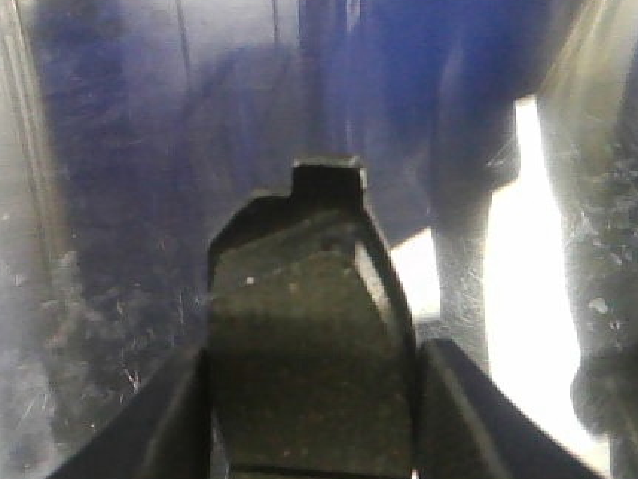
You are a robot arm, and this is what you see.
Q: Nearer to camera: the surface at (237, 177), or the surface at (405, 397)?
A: the surface at (405, 397)
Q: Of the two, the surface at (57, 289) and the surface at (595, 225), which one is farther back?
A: the surface at (595, 225)
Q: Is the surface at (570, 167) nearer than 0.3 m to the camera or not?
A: no
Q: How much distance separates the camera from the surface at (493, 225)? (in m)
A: about 0.450 m
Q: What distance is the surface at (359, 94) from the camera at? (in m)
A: about 0.495 m
